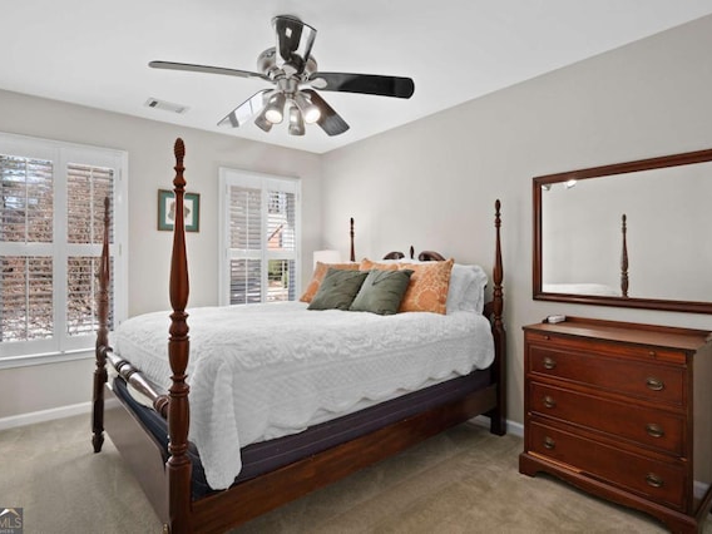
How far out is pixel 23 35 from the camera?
241cm

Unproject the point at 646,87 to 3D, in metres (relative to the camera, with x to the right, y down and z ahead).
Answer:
(1.76, -1.09, 2.56)

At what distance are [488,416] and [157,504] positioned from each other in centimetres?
244

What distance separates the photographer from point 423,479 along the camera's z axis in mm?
2466

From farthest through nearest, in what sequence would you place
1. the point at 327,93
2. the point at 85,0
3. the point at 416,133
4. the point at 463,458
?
1. the point at 416,133
2. the point at 327,93
3. the point at 463,458
4. the point at 85,0

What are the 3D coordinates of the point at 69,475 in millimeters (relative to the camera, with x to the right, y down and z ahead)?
(-1705, 1241, 2423)

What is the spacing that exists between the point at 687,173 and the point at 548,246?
2.88ft

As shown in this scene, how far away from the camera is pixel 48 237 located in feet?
10.8

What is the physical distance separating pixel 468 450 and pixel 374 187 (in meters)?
2.66

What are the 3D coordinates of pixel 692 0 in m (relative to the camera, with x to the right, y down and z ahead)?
(1.74, -1.38, 2.19)

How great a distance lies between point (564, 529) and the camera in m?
2.02

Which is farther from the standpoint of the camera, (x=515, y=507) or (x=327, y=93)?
(x=327, y=93)

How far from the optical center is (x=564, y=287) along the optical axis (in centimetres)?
292

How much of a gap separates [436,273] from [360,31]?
1.67m

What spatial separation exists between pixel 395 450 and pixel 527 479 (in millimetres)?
834

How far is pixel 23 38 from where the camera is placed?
8.00 feet

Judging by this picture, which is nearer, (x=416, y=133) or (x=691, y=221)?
(x=691, y=221)

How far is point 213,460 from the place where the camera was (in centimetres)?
157

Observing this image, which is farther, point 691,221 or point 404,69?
point 404,69

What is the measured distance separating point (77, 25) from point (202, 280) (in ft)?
7.85

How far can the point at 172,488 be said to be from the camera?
1.52 m

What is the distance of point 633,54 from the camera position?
8.55 feet

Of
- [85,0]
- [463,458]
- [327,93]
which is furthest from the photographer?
[327,93]
